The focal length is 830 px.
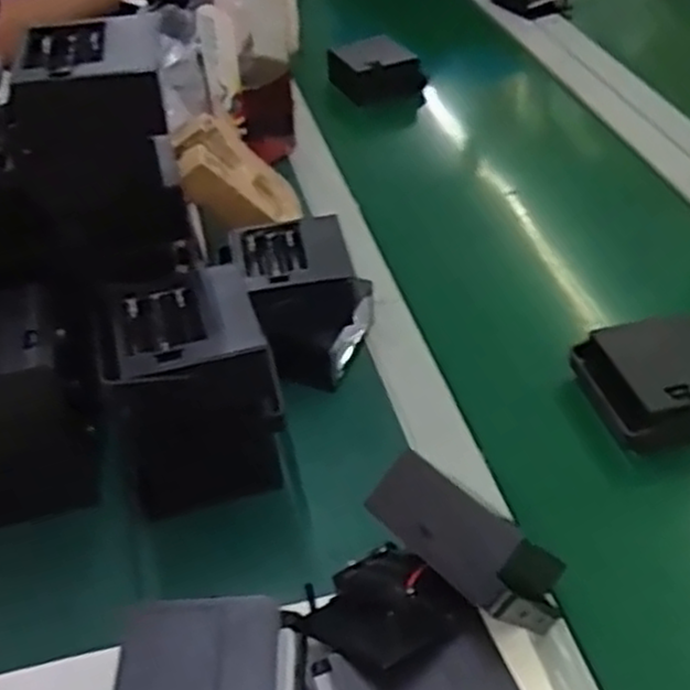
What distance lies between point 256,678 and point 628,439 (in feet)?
0.930

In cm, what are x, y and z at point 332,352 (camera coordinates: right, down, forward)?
(-0.9, 0.5, 58.6)

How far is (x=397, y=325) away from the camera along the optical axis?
2.145 ft

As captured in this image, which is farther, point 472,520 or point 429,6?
point 429,6

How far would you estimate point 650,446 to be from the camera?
0.550m

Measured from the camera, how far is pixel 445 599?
1.370 feet

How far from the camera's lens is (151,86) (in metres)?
0.460

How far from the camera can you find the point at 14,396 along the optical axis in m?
0.469

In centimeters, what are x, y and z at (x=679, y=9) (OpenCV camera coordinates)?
(60.6, -60.8, 149.0)

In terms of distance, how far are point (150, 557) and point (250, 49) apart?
569 millimetres

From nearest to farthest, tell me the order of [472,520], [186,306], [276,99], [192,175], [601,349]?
[472,520] → [186,306] → [601,349] → [192,175] → [276,99]

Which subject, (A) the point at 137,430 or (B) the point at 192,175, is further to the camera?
(B) the point at 192,175

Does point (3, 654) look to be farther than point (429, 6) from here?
No

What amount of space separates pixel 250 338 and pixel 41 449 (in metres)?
0.157

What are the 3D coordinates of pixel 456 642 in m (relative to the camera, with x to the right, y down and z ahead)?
(0.055, 0.146, 0.409)

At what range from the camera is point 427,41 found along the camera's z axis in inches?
52.75

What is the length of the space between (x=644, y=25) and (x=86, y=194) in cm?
136.7

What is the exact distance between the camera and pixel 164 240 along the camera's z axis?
0.531 metres

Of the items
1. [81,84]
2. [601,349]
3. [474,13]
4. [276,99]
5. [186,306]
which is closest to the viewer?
[81,84]

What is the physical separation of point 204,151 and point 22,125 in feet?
0.706

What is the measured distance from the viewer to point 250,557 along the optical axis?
54.6 cm

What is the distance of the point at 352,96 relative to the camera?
0.982m

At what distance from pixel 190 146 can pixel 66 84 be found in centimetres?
23.1
